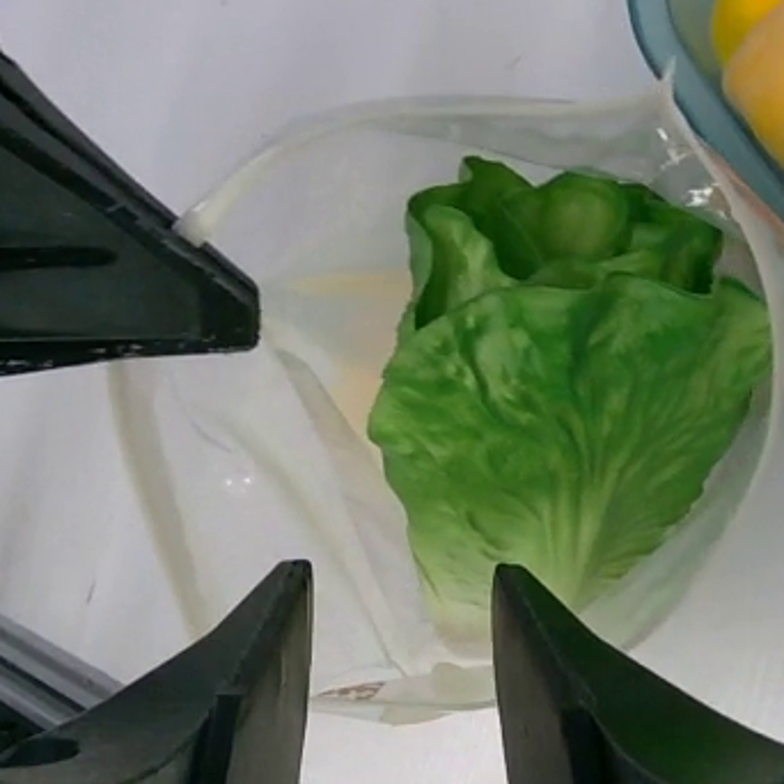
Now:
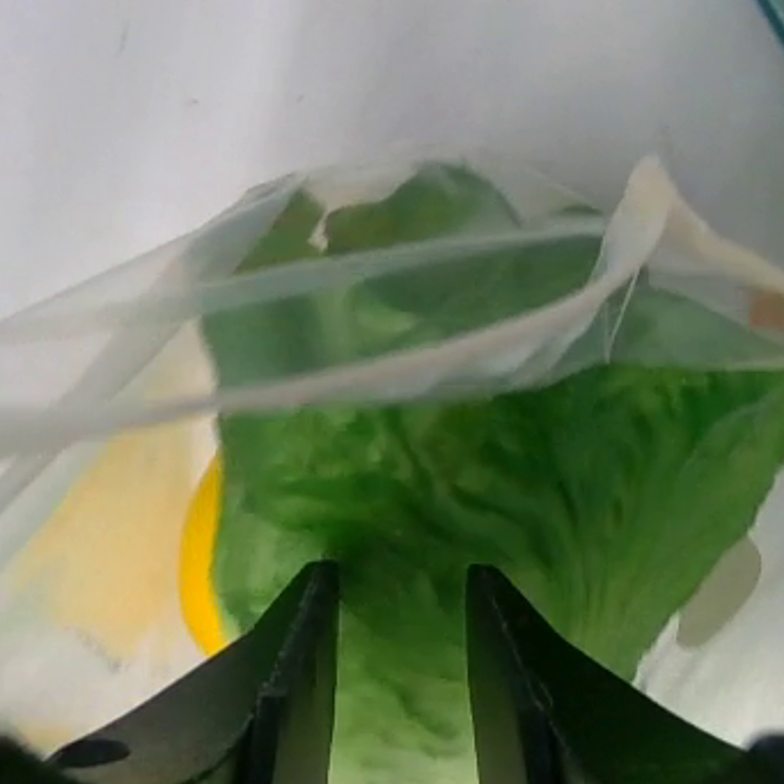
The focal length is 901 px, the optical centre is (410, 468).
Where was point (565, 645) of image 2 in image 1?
on the gripper
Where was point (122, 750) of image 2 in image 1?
on the gripper
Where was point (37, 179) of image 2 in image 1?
hidden
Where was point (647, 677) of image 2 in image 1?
[646, 603]
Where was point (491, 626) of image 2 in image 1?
on the gripper
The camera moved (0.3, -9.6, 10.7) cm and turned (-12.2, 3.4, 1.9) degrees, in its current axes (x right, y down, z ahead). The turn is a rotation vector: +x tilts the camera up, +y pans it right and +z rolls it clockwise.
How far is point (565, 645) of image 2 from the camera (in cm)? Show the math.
In image 1: it moves with the camera, so can't triangulate
Depth by eye ≈ 10.5 cm
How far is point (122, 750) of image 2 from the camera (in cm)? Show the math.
In image 1: it moves with the camera, so can't triangulate
Depth by eye ≈ 7.5 cm
